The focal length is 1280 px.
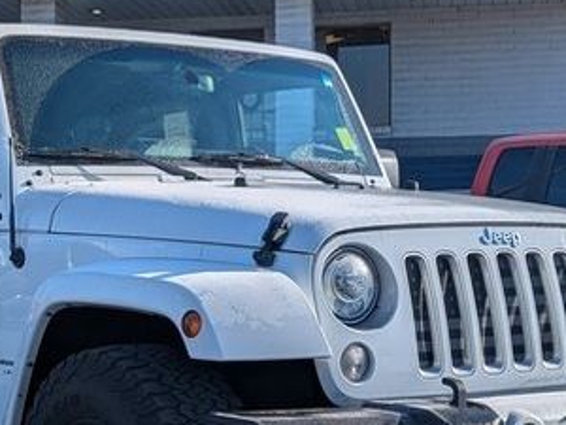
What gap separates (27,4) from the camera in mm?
15051

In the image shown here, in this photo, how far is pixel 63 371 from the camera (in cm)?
393

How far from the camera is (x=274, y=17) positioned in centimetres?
1539

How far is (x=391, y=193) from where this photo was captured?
461 centimetres

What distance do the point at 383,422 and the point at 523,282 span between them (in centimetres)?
81

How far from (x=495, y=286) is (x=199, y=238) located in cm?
90

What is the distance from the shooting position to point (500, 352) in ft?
12.6

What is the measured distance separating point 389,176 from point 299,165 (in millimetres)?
606

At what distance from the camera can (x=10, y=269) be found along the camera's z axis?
4419mm

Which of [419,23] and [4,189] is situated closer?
[4,189]

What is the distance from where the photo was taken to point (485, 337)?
3835mm

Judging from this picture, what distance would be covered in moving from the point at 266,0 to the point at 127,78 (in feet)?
35.4

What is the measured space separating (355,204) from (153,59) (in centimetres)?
143

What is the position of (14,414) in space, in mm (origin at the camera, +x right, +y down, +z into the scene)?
(-919, 690, 4319)

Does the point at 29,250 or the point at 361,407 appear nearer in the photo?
the point at 361,407

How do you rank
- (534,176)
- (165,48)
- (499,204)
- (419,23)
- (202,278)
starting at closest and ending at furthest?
(202,278), (499,204), (165,48), (534,176), (419,23)

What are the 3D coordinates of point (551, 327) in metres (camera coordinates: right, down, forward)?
(0.82, 0.35, 3.99)

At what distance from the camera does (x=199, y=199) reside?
13.1 feet

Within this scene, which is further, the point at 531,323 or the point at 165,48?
the point at 165,48

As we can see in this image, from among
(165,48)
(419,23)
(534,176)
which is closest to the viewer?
(165,48)

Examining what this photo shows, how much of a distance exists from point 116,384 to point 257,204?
70cm

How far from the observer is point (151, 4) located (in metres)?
15.5

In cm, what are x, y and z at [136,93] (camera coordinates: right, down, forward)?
(-56, -46, 493)
